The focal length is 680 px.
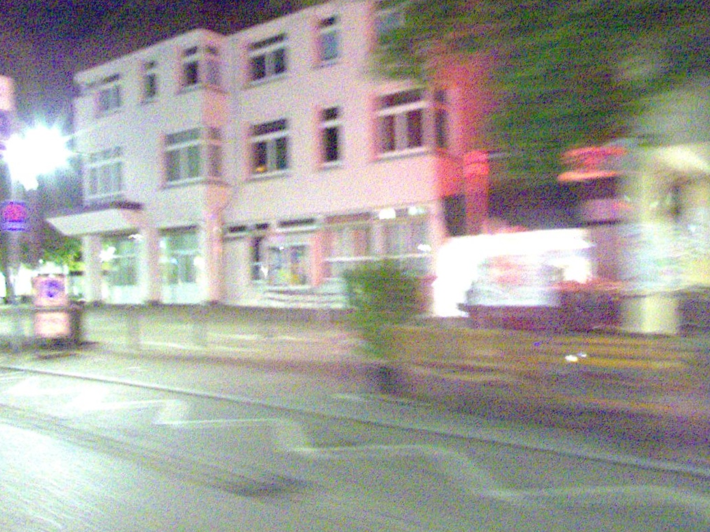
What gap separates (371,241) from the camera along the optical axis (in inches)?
990

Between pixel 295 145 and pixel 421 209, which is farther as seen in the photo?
pixel 295 145

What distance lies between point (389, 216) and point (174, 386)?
15.4 m

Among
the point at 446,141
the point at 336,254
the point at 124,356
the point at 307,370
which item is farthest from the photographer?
the point at 336,254

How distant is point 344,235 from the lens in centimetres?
2586

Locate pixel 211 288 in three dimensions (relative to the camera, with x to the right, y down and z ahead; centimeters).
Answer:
(-591, 91, 2817)

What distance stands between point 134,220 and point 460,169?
14.7 metres

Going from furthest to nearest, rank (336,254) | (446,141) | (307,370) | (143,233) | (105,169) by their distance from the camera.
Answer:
(105,169), (143,233), (336,254), (446,141), (307,370)

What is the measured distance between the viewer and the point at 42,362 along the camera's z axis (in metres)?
13.5

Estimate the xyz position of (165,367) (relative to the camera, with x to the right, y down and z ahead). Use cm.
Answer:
(-337, 175, 1212)

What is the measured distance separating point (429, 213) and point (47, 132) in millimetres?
27600

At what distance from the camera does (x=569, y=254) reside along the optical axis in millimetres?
25859

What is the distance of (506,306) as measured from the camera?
39.4ft

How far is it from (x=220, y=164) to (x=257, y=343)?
48.1 feet

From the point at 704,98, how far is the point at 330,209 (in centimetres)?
2010

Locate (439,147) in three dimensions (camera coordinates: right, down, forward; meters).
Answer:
(2.94, -4.05, 23.91)

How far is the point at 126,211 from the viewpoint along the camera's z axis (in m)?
29.7

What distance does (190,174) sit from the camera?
29.4 metres

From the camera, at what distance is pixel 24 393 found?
32.9ft

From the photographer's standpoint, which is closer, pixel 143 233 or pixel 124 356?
pixel 124 356

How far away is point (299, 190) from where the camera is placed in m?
26.3

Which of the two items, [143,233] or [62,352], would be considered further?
[143,233]

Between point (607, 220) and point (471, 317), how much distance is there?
249 inches
